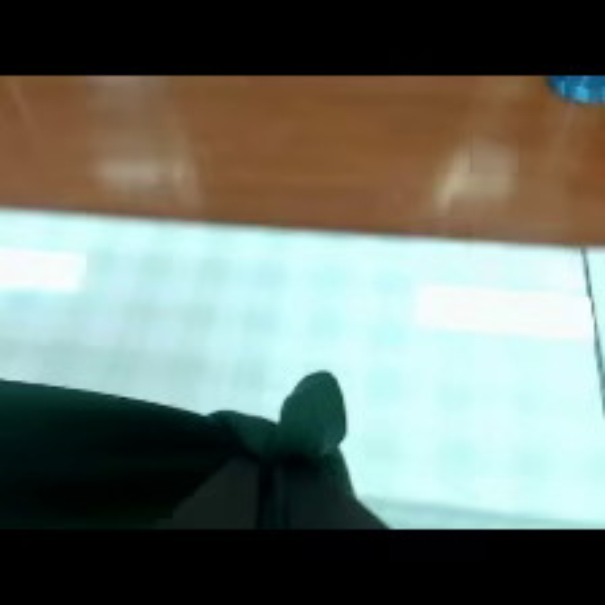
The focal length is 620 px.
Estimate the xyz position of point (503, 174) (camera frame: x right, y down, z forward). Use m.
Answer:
(0.348, -0.234, 0.896)

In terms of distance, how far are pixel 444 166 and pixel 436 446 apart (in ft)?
1.464

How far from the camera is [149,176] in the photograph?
93.4 cm

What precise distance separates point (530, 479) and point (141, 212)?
61.4cm

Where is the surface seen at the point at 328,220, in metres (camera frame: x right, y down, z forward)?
(0.092, -0.163, 0.866)

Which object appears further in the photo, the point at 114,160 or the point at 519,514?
the point at 114,160

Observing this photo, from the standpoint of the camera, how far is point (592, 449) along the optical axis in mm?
666

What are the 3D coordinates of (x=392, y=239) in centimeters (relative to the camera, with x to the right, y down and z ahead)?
(17.7, -13.2, 84.1)

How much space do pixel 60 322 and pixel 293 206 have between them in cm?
35.7

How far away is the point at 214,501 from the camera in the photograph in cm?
14.3

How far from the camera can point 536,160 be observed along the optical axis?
35.73 inches

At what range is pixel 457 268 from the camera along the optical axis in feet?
2.650

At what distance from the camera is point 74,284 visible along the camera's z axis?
0.830m

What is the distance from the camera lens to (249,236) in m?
0.856

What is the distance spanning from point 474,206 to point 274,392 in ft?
1.313

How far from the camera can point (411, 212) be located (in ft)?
2.842

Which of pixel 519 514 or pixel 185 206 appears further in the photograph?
pixel 185 206

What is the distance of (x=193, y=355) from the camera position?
0.759 meters

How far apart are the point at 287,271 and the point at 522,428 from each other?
1.126 ft

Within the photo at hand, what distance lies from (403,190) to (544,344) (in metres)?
0.297
